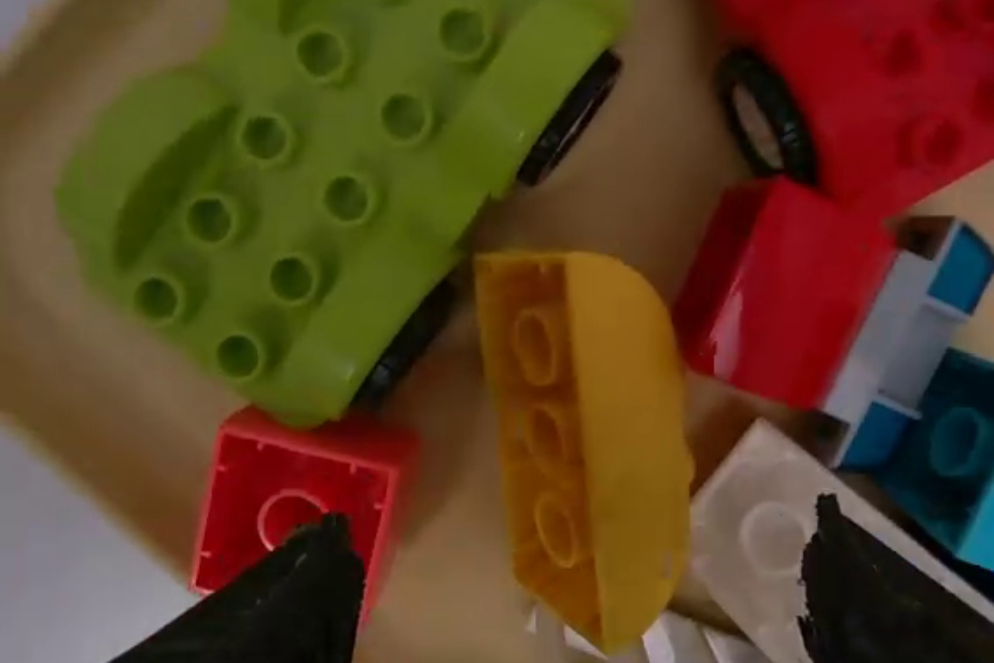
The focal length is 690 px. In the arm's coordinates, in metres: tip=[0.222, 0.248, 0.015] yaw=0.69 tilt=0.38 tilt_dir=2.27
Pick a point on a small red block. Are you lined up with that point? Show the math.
Small red block: at (298, 502)
Spot straight below the gripper: (578, 530)
Gap right in the image ≈ -0.051 m
Gap up in the image ≈ -0.003 m
Image right, in the arm's axes = (cos(yaw), sin(yaw)) = (cos(0.69), sin(0.69)) = (0.771, 0.637)
Image up, in the arm's axes = (-sin(yaw), cos(yaw)) = (-0.637, 0.771)
Move = gap right × image right + gap up × image up = -0.051 × (0.771, 0.637) + (-0.003) × (-0.637, 0.771) = (-0.037, -0.035) m
New position = tip + move = (0.222, 0.248) + (-0.037, -0.035) = (0.185, 0.213) m
Length of the move = √((-0.037)² + (-0.035)²) = 0.051 m
Lined up (within 0.02 m)? 0.051 ≥ 0.02, so no
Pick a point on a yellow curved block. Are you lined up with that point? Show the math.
Yellow curved block: at (604, 439)
Spot straight below the gripper: (578, 530)
Gap right in the image ≈ 0.004 m
Gap up in the image ≈ 0.014 m
Image right, in the arm's axes = (cos(yaw), sin(yaw)) = (cos(0.69), sin(0.69)) = (0.771, 0.637)
Image up, in the arm's axes = (-sin(yaw), cos(yaw)) = (-0.637, 0.771)
Move = gap right × image right + gap up × image up = 0.004 × (0.771, 0.637) + 0.014 × (-0.637, 0.771) = (-0.006, 0.013) m
New position = tip + move = (0.222, 0.248) + (-0.006, 0.013) = (0.216, 0.261) m
Length of the move = √((-0.006)² + 0.013²) = 0.014 m
Lined up (within 0.02 m)? 0.014 < 0.02, so yes
